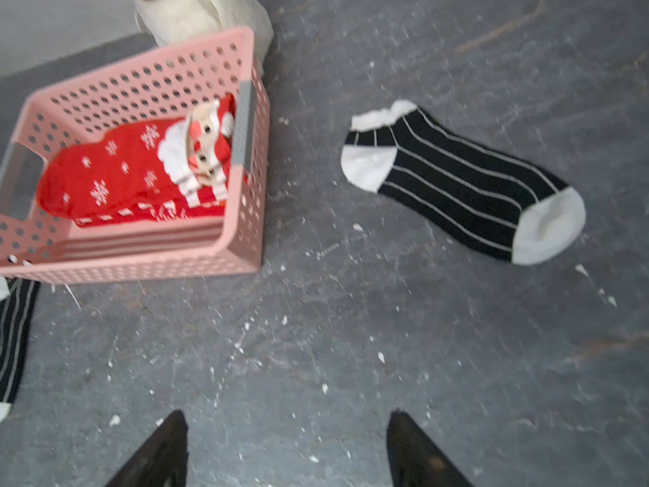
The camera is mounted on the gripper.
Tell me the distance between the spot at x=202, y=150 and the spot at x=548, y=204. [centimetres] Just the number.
28.3
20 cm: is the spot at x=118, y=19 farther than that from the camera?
yes
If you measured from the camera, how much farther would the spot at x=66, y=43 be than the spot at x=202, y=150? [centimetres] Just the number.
23.9
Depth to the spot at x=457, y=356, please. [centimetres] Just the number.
23.5
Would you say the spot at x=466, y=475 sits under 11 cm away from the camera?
no
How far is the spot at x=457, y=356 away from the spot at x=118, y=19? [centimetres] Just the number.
64.9
